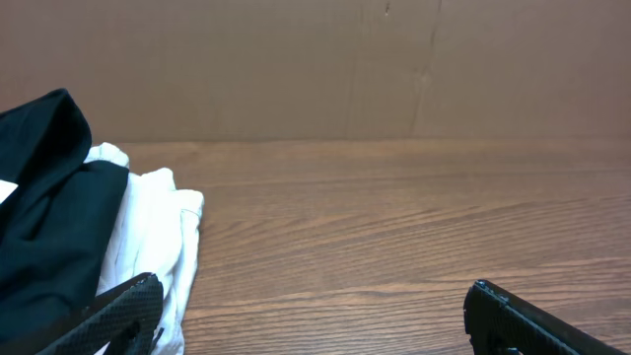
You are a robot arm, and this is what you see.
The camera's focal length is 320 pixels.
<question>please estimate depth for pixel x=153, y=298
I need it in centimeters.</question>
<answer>9.1 cm</answer>
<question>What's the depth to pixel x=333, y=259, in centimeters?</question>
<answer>35.0 cm</answer>
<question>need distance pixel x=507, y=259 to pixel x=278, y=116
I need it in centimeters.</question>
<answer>43.2 cm</answer>
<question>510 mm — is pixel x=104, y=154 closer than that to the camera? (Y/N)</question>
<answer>Y</answer>
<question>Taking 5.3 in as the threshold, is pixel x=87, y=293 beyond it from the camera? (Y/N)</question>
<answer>Y</answer>
